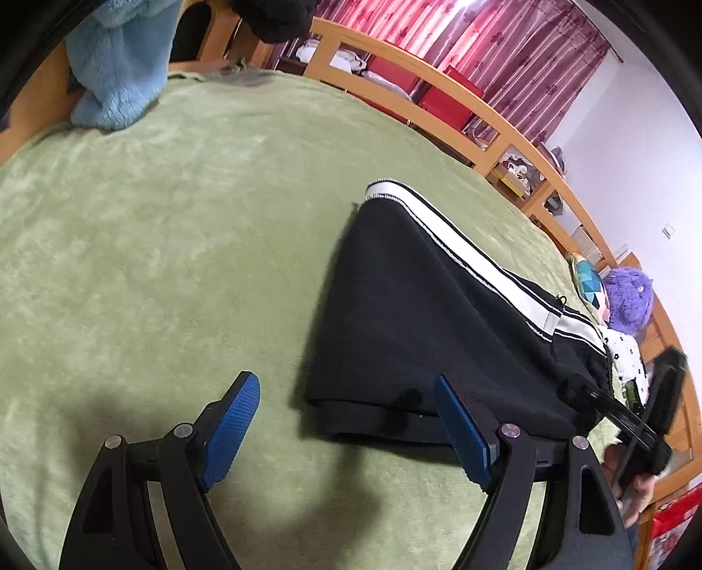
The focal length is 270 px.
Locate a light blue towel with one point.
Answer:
(119, 66)

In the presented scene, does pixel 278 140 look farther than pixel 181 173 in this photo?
Yes

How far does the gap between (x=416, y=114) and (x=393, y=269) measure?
773 millimetres

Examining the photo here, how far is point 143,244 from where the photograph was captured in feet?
0.51

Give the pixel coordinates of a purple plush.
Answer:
(630, 303)

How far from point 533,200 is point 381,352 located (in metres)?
1.05

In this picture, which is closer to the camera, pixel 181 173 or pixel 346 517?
pixel 346 517

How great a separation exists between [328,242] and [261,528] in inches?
9.02

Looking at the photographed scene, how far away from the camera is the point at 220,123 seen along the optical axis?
30.6 cm

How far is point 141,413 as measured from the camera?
4.07 inches

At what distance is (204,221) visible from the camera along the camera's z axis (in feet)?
0.64

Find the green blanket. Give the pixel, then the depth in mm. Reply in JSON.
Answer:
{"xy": [154, 246], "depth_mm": 160}

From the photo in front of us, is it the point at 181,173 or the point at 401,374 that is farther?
the point at 181,173

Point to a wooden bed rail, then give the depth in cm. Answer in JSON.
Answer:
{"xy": [439, 83], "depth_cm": 58.2}

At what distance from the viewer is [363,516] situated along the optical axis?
0.12 meters

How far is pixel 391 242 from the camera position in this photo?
0.731ft

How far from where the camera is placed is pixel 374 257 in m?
0.21

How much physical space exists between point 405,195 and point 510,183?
1610 mm

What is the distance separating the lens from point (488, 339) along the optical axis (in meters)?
0.22

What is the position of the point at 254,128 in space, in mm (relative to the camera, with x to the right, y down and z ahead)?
(-142, -272, 332)

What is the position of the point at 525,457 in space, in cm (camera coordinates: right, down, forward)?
(5.1, 4.3, 5.7)
